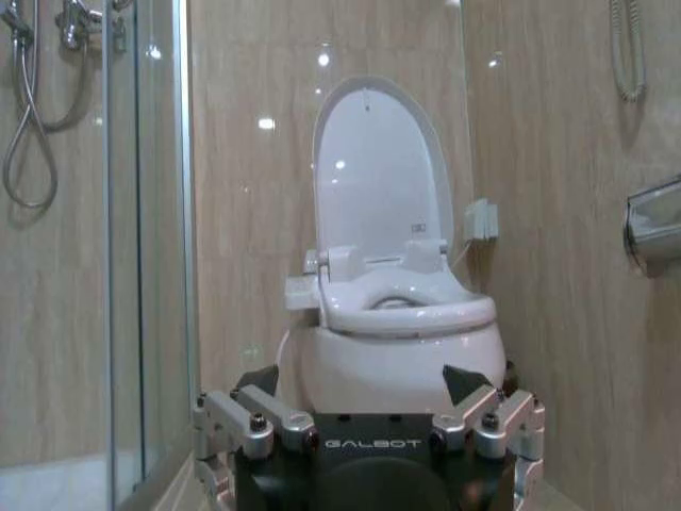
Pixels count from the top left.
the depth at the toilet at (388, 325) (centimeters)? around 61.8 cm
What is the Euclidean distance between the toilet at (388, 325) and the point at (450, 171) (centimeters)? around 89.4 cm
is the point at (525, 336) further away than 200 cm from cam no
camera to the point at (54, 124) distance pls
Use centimeters. around 111.8 cm
Compute the depth of the point at (586, 452) in camera coordinates. Use centimeters. around 89.6 cm
what depth is the point at (104, 129) at
Use centimeters. around 70.6 cm
